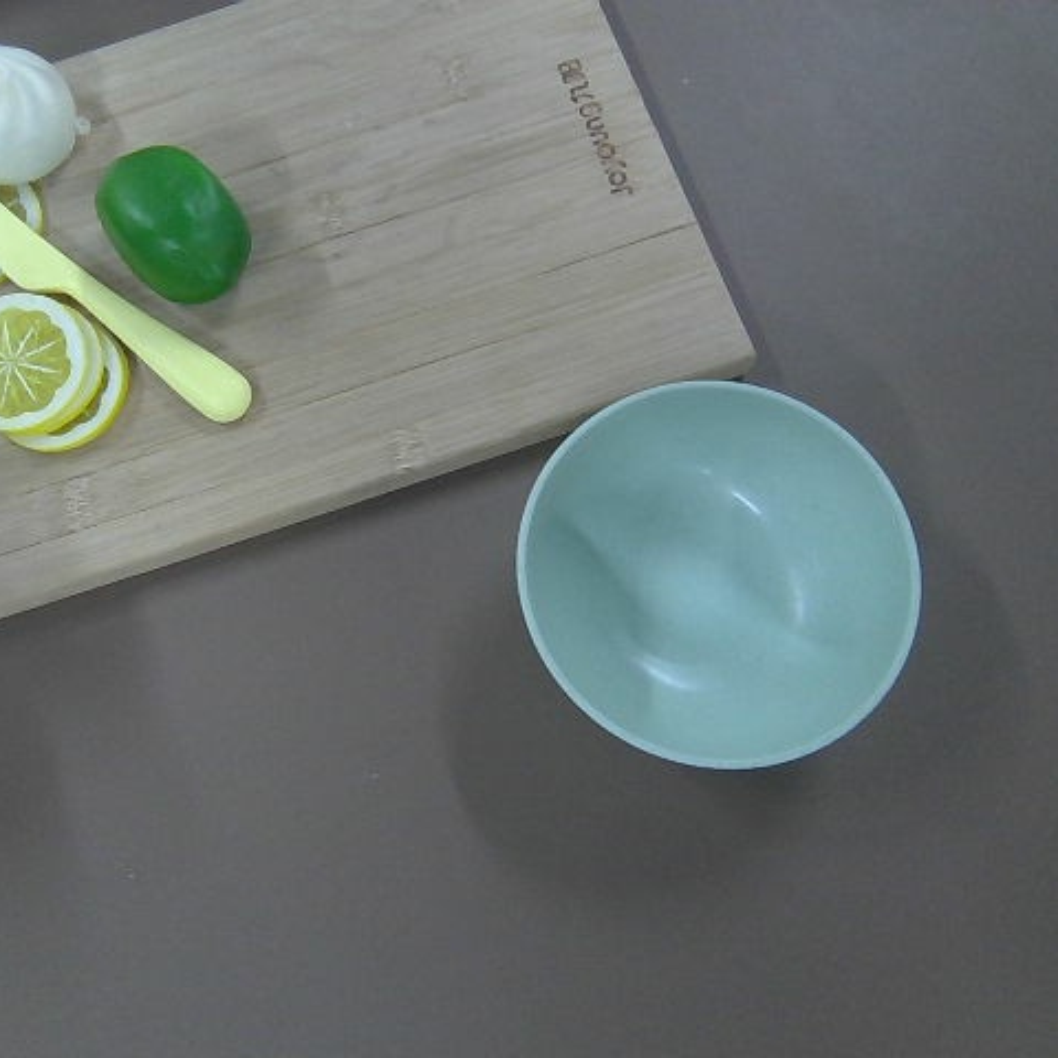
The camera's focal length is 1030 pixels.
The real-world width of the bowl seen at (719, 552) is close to 14 centimeters.
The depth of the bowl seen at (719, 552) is 41 centimeters.
